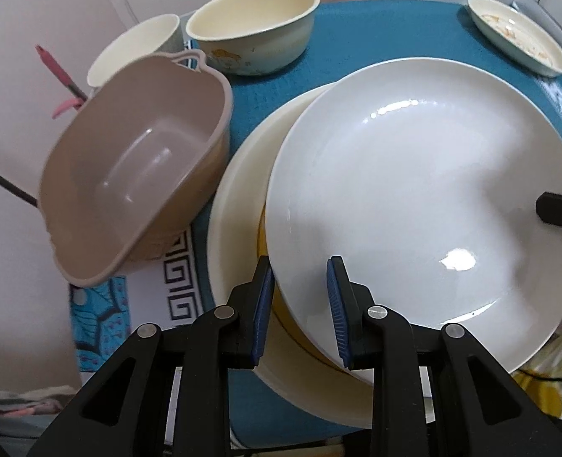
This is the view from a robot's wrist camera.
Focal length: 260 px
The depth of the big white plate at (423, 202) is 12cm.
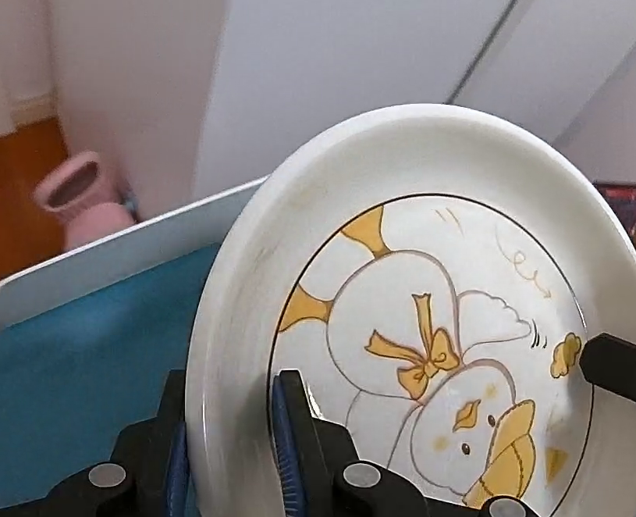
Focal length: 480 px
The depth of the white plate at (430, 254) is 14cm.
